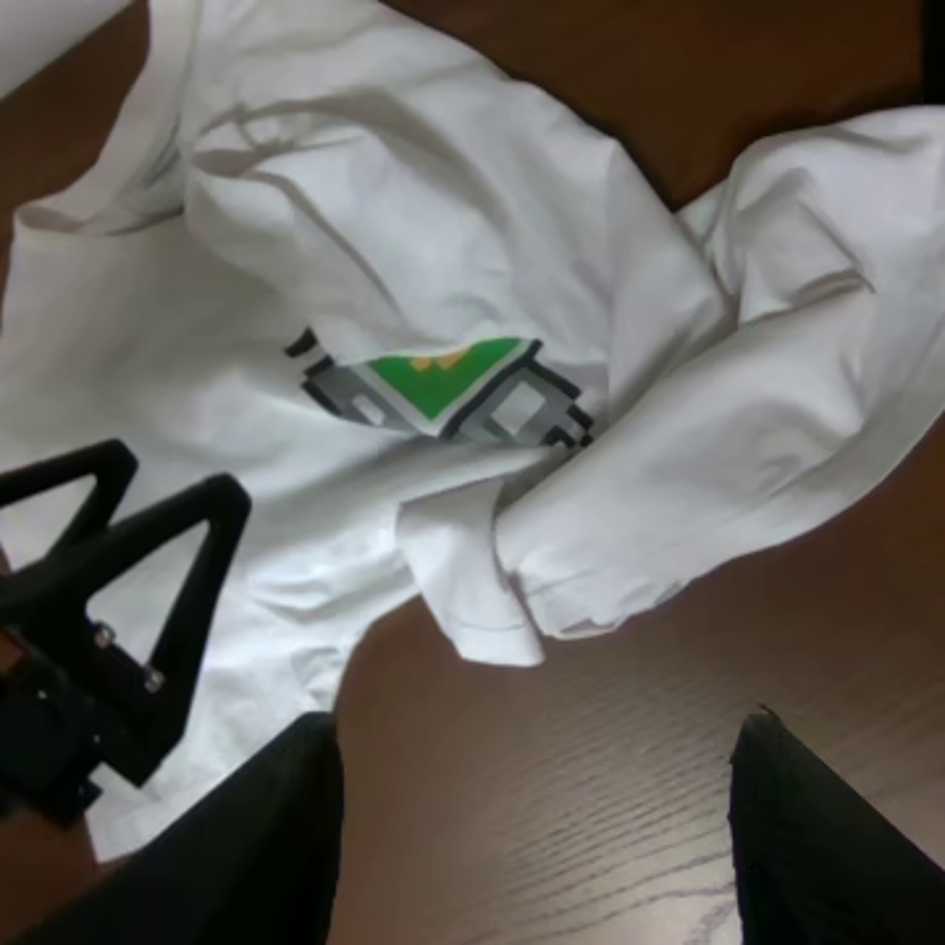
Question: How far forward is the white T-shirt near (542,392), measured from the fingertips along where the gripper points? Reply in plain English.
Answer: 11.2 inches.

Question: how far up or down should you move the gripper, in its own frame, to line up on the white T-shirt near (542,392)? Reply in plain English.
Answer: The gripper should go 2.2 inches down.

